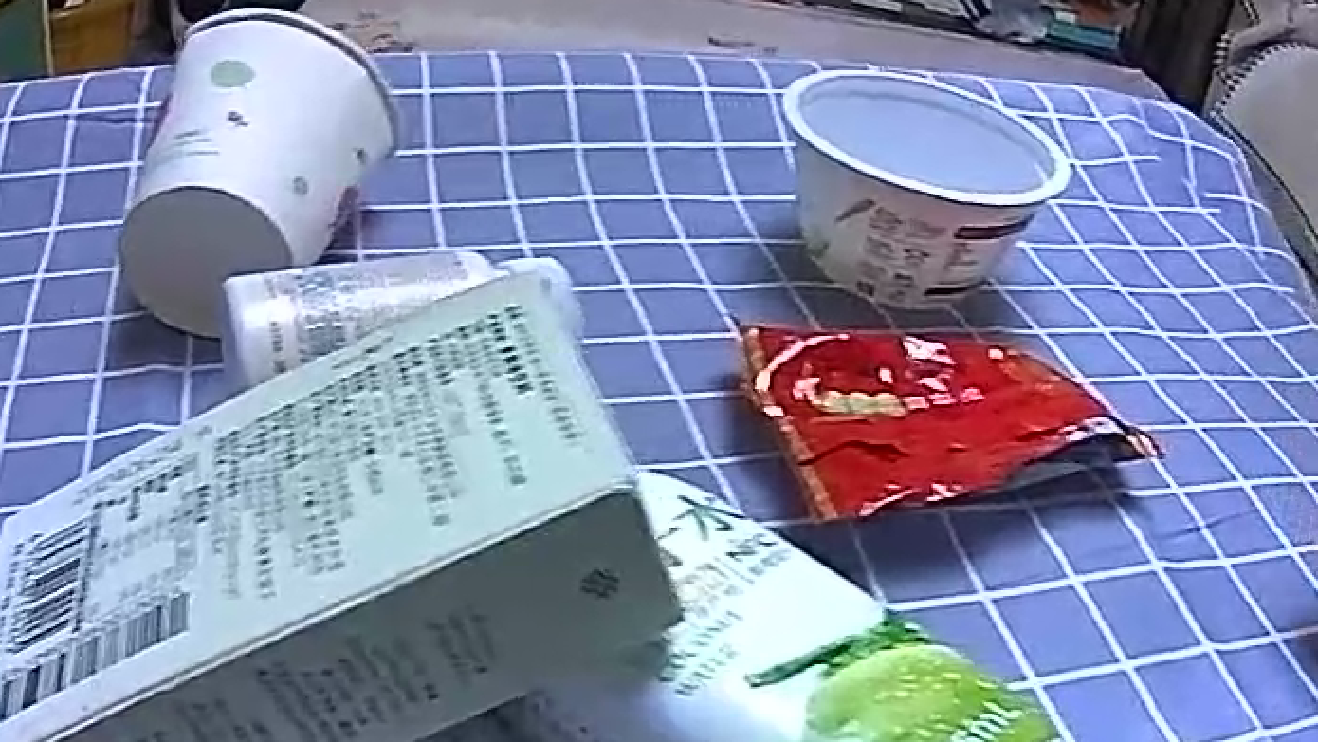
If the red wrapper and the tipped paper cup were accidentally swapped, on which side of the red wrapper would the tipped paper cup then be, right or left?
right
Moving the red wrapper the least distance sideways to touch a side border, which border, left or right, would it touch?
right
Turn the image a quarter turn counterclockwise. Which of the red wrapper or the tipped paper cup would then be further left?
the tipped paper cup
